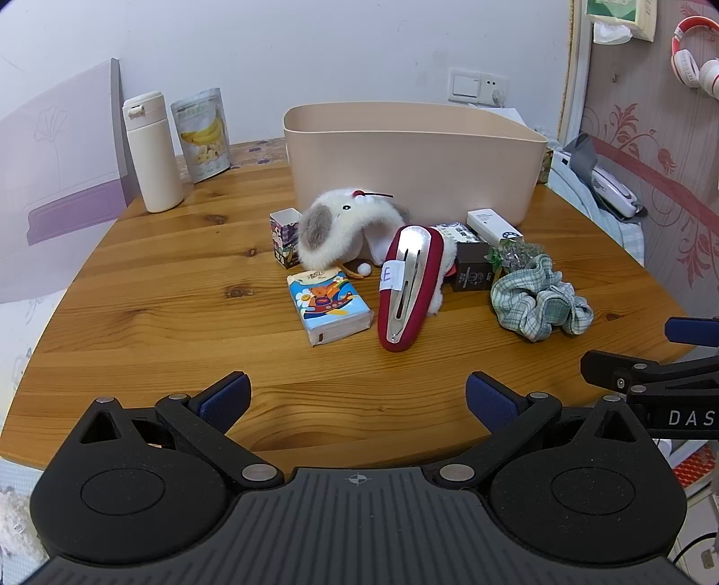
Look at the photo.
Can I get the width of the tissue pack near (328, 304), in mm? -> The physical width of the tissue pack near (328, 304) comes out to 47 millimetres.
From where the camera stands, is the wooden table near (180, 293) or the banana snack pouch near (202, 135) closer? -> Comparing the wooden table near (180, 293) and the banana snack pouch near (202, 135), the smaller distance from the camera belongs to the wooden table.
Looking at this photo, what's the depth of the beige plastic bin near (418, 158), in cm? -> The z-distance from the camera to the beige plastic bin near (418, 158) is 28.7 centimetres.
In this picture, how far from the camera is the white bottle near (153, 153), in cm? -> In camera coordinates, the white bottle near (153, 153) has a depth of 37.4 centimetres.
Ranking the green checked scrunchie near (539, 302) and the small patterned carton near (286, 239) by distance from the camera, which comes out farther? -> Of the pair the green checked scrunchie near (539, 302) and the small patterned carton near (286, 239), the one farther out is the small patterned carton.
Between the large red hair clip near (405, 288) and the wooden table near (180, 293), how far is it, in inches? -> The straight-line distance between the wooden table near (180, 293) and the large red hair clip near (405, 288) is 8.2 inches.
